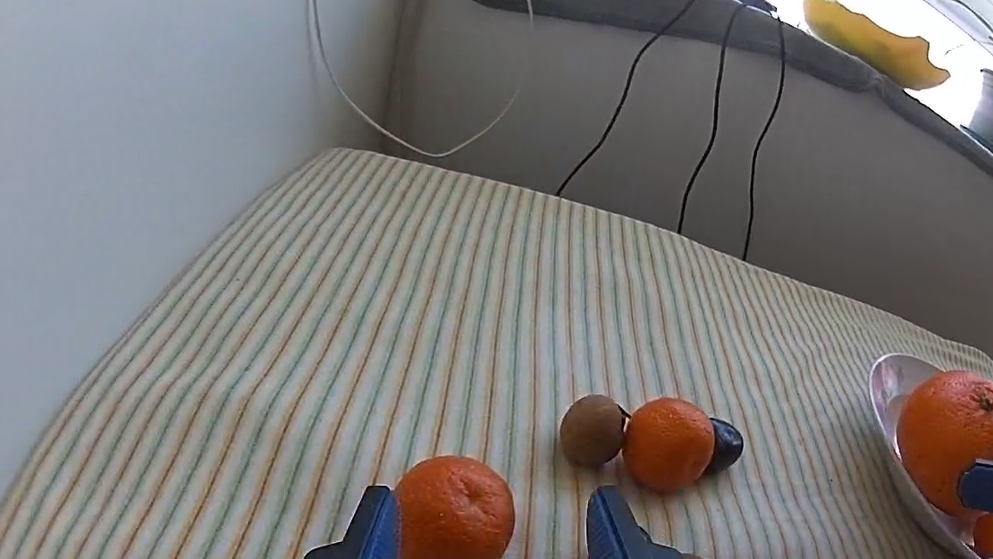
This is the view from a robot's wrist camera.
Could you check which is nearer to the camera, the dark plum at pixel [724, 446] or the striped cloth at pixel [416, 301]? That's the dark plum.
Could you estimate how far the mandarin at pixel [456, 518] is from the camera? Somewhere near 15.1 cm.
the brown kiwi at pixel [592, 431], width Around 2.6 cm, I'd say.
How much distance separates the camera from the brown kiwi at pixel [592, 431]? Roughly 20.5 cm.
Determine the distance from the striped cloth at pixel [416, 301] to the dark plum at pixel [724, 446]. It's about 15.9 cm.
